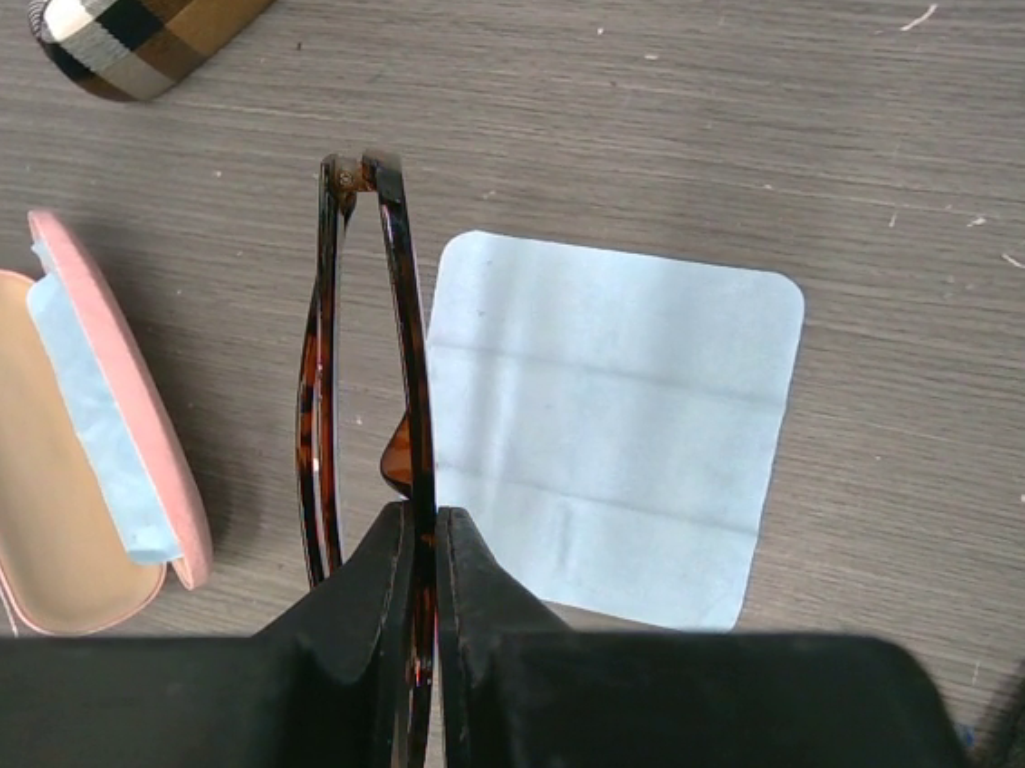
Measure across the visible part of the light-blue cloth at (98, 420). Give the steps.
Physical size ≈ 13.3 cm
Opposite edges: (39, 281), (158, 561)
Size in the image = √((158 − 39)² + (561 − 281)²) = 304 px
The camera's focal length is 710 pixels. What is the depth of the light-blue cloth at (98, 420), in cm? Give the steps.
Depth = focal length × physical size ÷ size in the image = 710 × 13.3 ÷ 304 = 31.1 cm
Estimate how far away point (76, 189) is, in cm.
31.6
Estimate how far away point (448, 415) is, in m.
0.28
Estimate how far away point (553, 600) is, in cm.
27.9
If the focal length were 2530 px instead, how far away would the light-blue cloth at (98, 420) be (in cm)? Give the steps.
Depth = focal length × physical size ÷ size in the image = 2530 × 13.3 ÷ 304 = 110.7 cm
